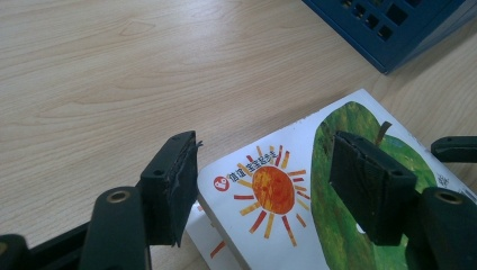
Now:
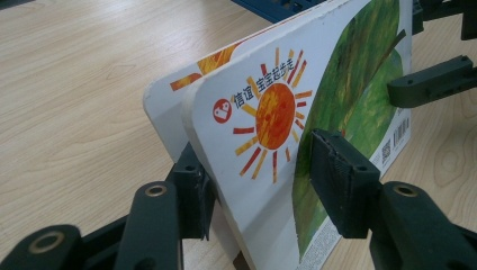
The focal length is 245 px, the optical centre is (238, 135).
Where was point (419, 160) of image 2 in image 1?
hidden
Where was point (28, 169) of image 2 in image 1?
[15, 121]
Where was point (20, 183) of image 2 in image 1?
[4, 136]
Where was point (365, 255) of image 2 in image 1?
out of view
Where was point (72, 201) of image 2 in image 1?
[59, 169]
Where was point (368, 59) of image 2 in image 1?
moved
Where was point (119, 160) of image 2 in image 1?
[119, 132]
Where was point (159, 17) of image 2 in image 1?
out of view
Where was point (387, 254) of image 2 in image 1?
on the gripper
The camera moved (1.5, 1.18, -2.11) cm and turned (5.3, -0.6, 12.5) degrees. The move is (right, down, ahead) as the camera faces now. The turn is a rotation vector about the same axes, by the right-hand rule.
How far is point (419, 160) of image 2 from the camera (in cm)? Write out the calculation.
In image 1: hidden, so can't triangulate
Estimated depth ≈ 20.5 cm
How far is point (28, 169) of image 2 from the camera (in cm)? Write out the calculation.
In image 1: (15, 121)
Lens distortion: small
Corrected for the turn = (15, 121) rotated by (-5.3, 0.6, -12.5) degrees = (23, 192)
Disparity in y = 192 - 169 = 23 px
Pixels from centre = 192 - 135 = 57 px
Depth = (focal length × move down - pixels from centre × move ahead) / disparity = (245 × 1.18 - 57 × (-2.11)) / 23 = (289.1 - (-120.27)) / 23 = 409.37 / 23 = 17.8 cm
